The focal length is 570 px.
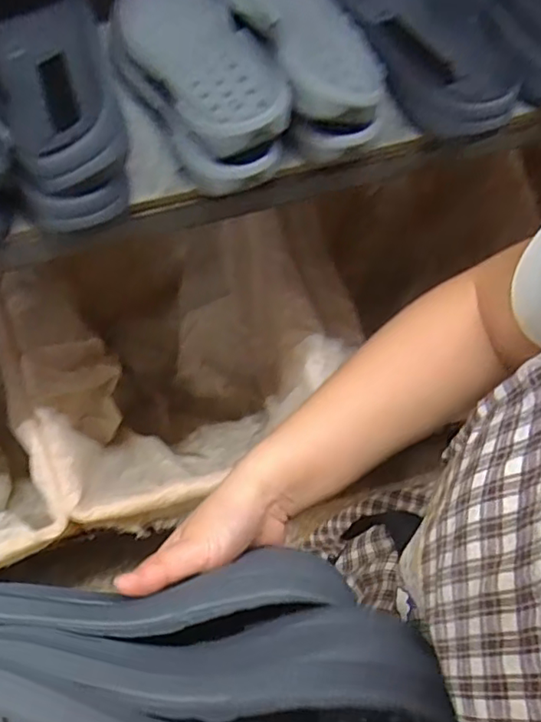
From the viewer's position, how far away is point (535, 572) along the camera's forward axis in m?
0.20

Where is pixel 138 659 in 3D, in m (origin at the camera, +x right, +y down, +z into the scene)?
(-0.063, 0.142, 0.241)

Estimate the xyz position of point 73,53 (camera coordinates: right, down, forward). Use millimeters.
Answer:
(-190, -270, 613)

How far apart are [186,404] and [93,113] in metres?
0.81

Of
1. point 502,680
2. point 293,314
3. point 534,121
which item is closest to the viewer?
point 502,680

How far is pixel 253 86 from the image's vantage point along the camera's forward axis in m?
0.57

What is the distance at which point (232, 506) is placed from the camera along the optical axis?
0.34 m

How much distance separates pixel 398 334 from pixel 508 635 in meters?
0.22

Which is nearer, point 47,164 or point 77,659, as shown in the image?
point 77,659

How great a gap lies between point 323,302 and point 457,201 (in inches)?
17.53

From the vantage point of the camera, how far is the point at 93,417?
1.05m

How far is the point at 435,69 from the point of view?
656mm

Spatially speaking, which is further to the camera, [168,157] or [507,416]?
[168,157]

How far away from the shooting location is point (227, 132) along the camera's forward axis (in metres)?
0.54

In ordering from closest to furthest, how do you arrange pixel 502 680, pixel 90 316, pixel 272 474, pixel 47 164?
pixel 502 680 → pixel 272 474 → pixel 47 164 → pixel 90 316

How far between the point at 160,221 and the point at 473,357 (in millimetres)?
339

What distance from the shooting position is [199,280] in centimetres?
112.8

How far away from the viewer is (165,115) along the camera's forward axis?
0.60 meters

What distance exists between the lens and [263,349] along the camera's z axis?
118.4 cm

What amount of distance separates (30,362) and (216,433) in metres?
0.43

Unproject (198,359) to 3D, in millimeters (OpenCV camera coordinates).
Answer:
(-155, 15, 1228)

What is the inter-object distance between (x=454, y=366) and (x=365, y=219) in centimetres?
96.8
